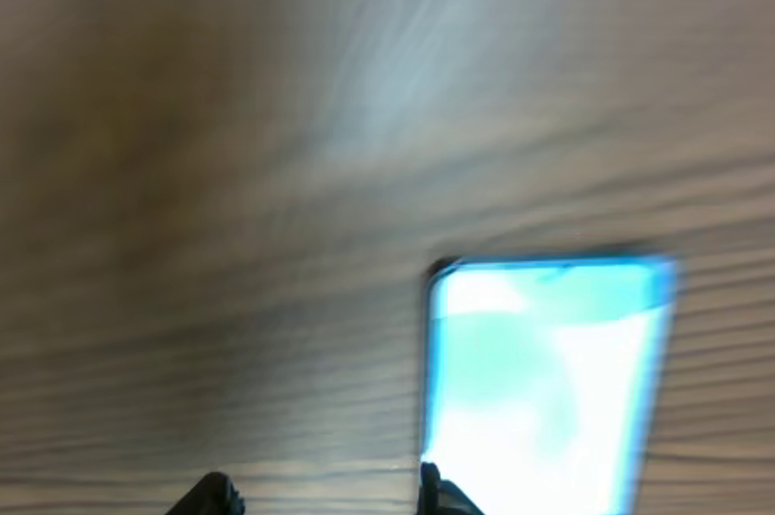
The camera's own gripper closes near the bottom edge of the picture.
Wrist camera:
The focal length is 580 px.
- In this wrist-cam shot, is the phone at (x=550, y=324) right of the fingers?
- yes
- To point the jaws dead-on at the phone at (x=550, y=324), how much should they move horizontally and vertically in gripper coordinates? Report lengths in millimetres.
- 73 millimetres right, 21 millimetres down.
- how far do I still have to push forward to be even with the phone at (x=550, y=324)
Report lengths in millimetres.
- 101 millimetres forward.
